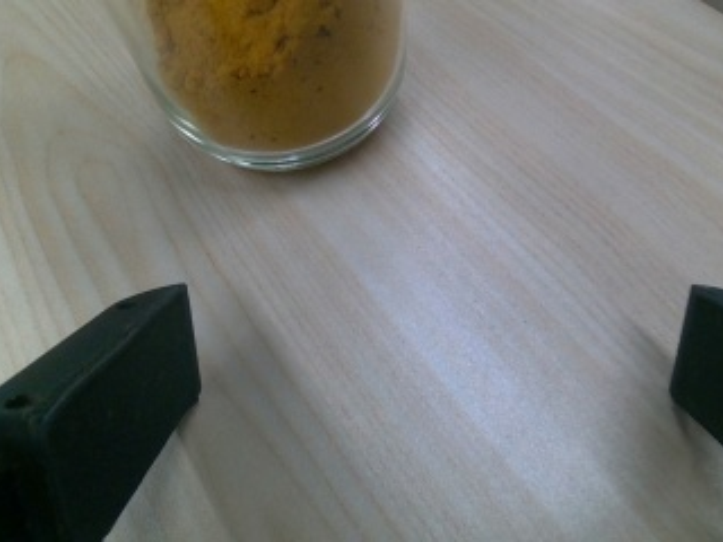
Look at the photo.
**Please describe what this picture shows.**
A clear glass container of yellow-brown powder stands on a pale wood-grain surface, with two dark gripper fingers at the left and right edges.

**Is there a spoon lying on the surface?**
No, there is no spoon in view.

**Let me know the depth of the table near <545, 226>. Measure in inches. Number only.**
6

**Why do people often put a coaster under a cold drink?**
A coaster catches the moisture that drips off the glass so it doesn't mark the furniture.

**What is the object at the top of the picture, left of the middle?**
It is a clear glass container with yellow-brown powder inside.

